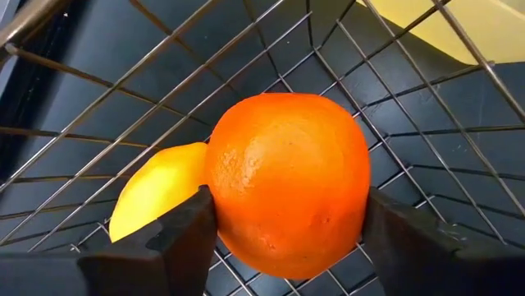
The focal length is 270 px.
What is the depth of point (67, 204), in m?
0.200
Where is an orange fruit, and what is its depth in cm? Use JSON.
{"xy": [286, 182], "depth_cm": 8.3}
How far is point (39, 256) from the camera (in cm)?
3.5
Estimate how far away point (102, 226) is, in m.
0.199
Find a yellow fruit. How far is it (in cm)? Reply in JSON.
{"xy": [160, 197], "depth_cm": 13.7}
